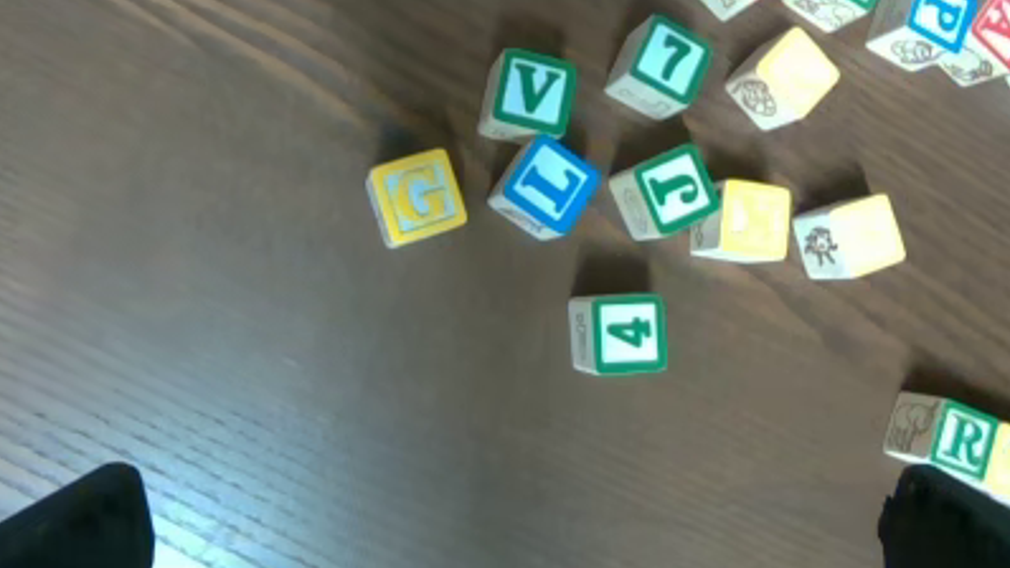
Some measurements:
### how wide the blue-lettered cube at pixel (541, 196) is?
About 1.2 inches

### how wide the yellow cube at pixel (739, 234) is?
About 1.3 inches

